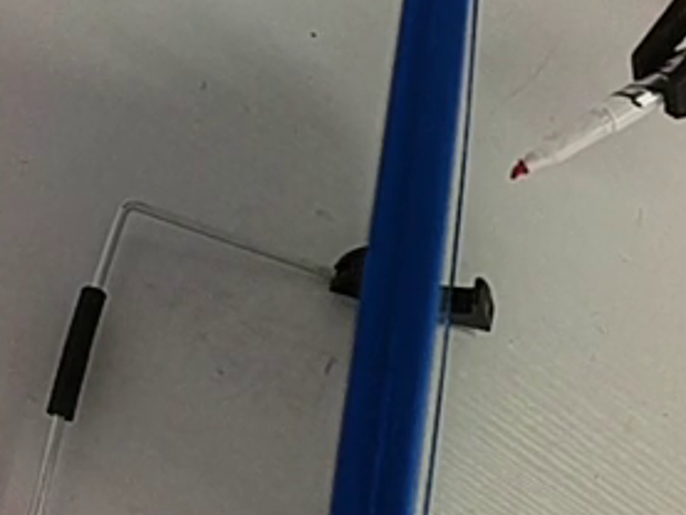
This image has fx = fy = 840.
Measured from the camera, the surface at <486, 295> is 37.5 cm away.
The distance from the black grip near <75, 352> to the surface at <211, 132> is 12.7 cm.
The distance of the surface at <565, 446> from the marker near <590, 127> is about 19.4 cm.
